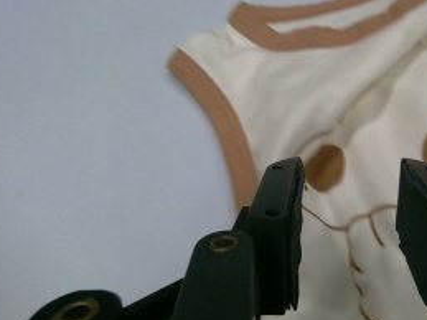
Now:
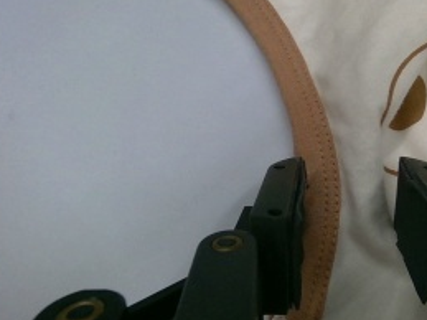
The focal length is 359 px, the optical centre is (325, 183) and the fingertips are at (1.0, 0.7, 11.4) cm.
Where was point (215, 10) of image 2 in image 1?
[183, 102]
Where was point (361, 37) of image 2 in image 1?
[284, 120]
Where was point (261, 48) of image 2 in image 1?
[216, 131]
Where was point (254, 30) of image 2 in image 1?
[212, 117]
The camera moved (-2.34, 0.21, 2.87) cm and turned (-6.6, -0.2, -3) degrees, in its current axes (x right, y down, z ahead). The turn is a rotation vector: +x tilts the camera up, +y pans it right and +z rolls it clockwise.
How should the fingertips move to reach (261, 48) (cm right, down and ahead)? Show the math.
Same point in image 1: (216, 131)
Lens distortion: small
Corrected for the turn = (216, 131) rotated by (6.6, 0.2, 3) degrees = (219, 82)
Disparity in x = 219 − 261 = -42 px
Pixels from centre = 219 − 325 = -106 px
Depth = (focal length × move right − pixels from centre × move ahead) / disparity = (359 × (-2.34) − (-106) × 2.87) / (-42) = (-840.06 − (-304.22)) / (-42) = -535.84 / (-42) = 12.8 cm
Right of the camera = (x − centre x) × depth / focal length = (261 − 325) × 12.8 / 359 = -2.3 cm
Down from the camera = (y − centre y) × depth / focal length = (48 − 183) × 12.8 / 359 = -4.8 cm
From the fingertips = (right, down, depth) − fingertips = (-2.3, -4.8, 12.8) − (1.0, 0.7, 11.4) = (-3.3, -5.5, 1.4) cm
Between the fingers? no
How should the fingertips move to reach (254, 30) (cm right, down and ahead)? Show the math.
Same point in image 1: (212, 117)
Lens distortion: small
Corrected for the turn = (212, 117) rotated by (6.6, 0.2, 3) degrees = (215, 67)
Disparity in x = 215 − 254 = -39 px
Pixels from centre = 215 − 325 = -110 px
Depth = (focal length × move right − pixels from centre × move ahead) / disparity = (359 × (-2.34) − (-110) × 2.87) / (-39) = (-840.06 − (-315.7)) / (-39) = -524.36 / (-39) = 13.4 cm
Right of the camera = (x − centre x) × depth / focal length = (254 − 325) × 13.4 / 359 = -2.7 cm
Down from the camera = (y − centre y) × depth / focal length = (30 − 183) × 13.4 / 359 = -5.7 cm
From the fingertips = (right, down, depth) − fingertips = (-2.7, -5.7, 13.4) − (1.0, 0.7, 11.4) = (-3.7, -6.4, 2.0) cm
Between the fingers? no
